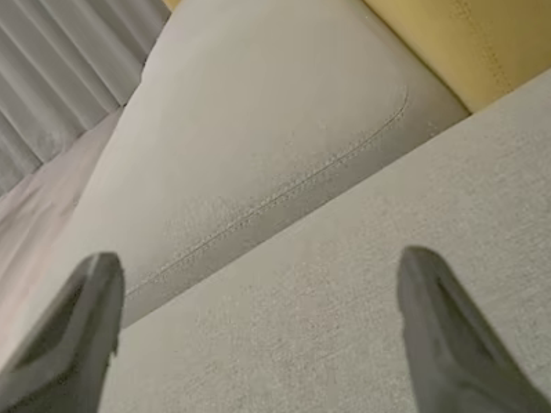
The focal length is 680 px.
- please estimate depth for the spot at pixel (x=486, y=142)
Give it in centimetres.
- About 41.2cm.
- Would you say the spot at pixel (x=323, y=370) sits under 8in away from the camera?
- No.
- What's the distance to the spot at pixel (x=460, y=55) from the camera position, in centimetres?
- About 60.4cm.
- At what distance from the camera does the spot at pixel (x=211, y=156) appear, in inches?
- About 30.5in.
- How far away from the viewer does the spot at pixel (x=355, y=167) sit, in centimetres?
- About 64.0cm.
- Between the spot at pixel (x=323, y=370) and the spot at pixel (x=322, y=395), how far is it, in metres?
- About 0.015m.
